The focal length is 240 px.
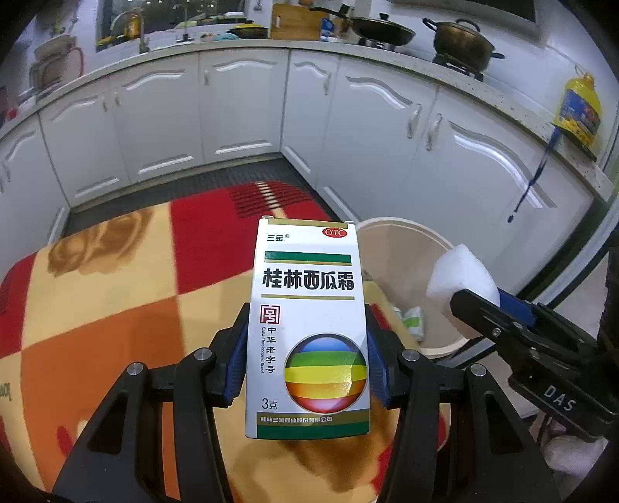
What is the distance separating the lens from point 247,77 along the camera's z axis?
3.085ft

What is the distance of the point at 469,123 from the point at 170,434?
2.285ft

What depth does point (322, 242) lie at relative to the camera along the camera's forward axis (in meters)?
0.114

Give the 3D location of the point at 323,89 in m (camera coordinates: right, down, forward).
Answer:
(0.073, -0.675, 0.813)

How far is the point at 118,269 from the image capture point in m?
0.205

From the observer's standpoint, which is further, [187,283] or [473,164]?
[473,164]

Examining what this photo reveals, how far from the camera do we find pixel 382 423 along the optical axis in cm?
14.7

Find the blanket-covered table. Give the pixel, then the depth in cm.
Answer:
(116, 310), 17.5 cm

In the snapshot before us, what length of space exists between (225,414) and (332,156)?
0.958 m

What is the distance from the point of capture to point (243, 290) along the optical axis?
0.215 metres

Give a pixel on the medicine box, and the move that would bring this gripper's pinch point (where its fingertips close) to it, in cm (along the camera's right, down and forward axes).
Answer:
[308, 325], offset (0.1, -0.5, -3.5)

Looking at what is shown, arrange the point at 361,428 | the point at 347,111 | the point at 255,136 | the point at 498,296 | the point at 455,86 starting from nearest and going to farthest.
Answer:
1. the point at 361,428
2. the point at 498,296
3. the point at 455,86
4. the point at 347,111
5. the point at 255,136

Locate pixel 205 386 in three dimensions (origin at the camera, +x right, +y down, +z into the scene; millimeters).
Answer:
(-33, 44, 64)

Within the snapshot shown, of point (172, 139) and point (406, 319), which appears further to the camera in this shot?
point (172, 139)

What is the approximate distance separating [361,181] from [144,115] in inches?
42.09

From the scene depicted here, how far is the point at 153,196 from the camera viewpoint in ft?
3.508

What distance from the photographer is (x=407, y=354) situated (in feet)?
0.249

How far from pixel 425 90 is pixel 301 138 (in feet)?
2.480

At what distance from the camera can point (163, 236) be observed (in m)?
0.244
